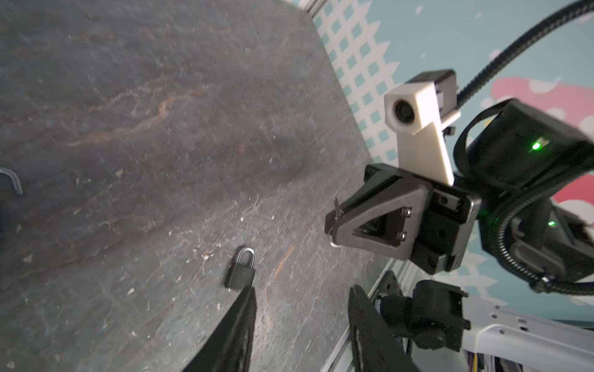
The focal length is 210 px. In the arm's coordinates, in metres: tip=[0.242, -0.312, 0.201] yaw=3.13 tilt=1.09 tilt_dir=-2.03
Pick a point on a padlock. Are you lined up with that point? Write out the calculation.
Padlock: pixel (240, 270)
Going straight down, the gripper lands at: (185, 295)
Error right in the image ≈ 0.056 m
Error up in the image ≈ 0.024 m
Image right, in the arm's axes = (cos(yaw), sin(yaw)) = (cos(3.13), sin(3.13)) = (-1.000, 0.012)
Image up, in the arm's axes = (-sin(yaw), cos(yaw)) = (-0.012, -1.000)
Move = error right × image right + error up × image up = 0.056 × (-1.000, 0.012) + 0.024 × (-0.012, -1.000) = (-0.056, -0.023) m
Target = tip + move = (0.242, -0.312) + (-0.056, -0.023) = (0.186, -0.335) m
Distance to move = √((-0.056)² + (-0.023)²) = 0.061 m
Lined up (within 0.02 m)? 0.061 ≥ 0.02, so no
